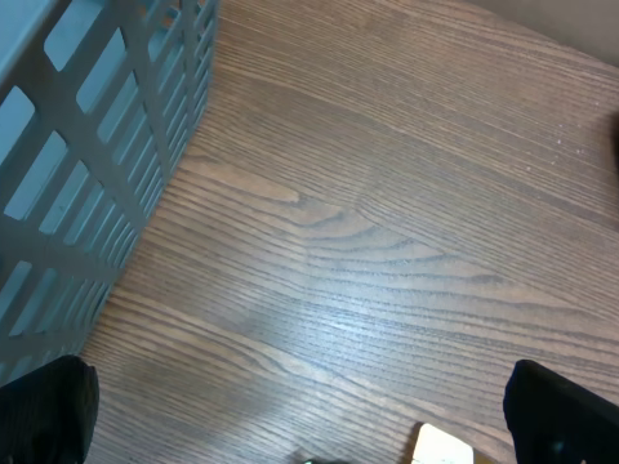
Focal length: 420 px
[request] Estimate depth: the point at column 275, row 116.
[reply] Approximately 35.7 centimeters.
[request] Estimate how far from the lens the point at column 221, row 212 is.
[reply] Approximately 33.1 centimeters.
[request] Which one is more in the foreground, the point at column 127, row 347 or the point at column 406, row 99?
[reply] The point at column 127, row 347.
[request] If I drew a straight line from the point at column 281, row 62 to the point at column 129, row 367, how long would it be?
[reply] Approximately 27.9 centimeters.
